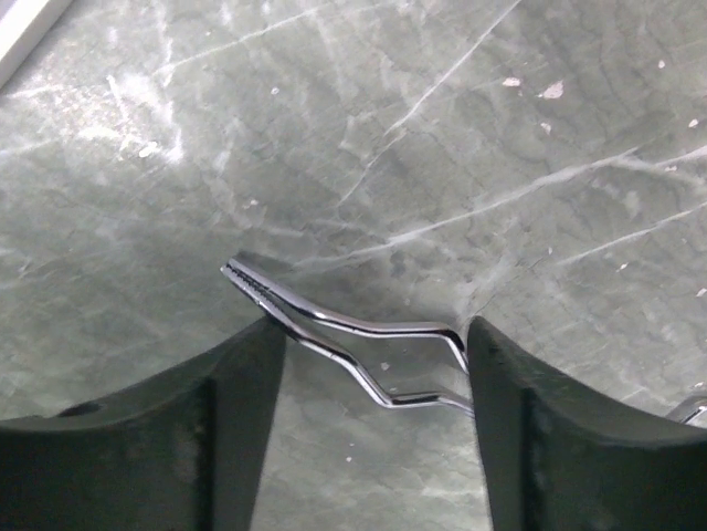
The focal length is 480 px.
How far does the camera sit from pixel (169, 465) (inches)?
2.9
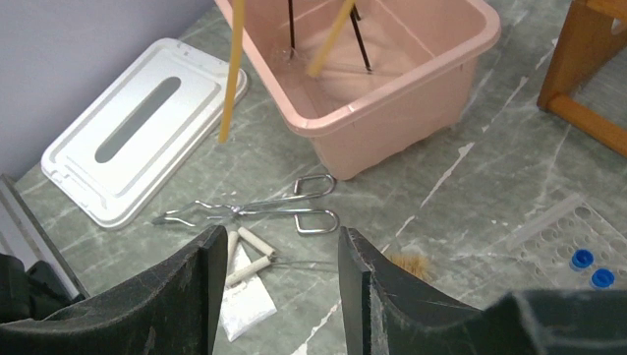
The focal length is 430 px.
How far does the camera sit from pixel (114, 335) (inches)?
2.4
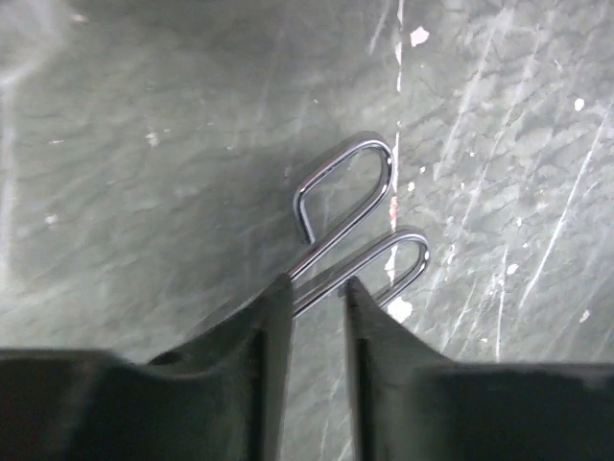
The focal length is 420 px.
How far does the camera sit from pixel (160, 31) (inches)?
4.9
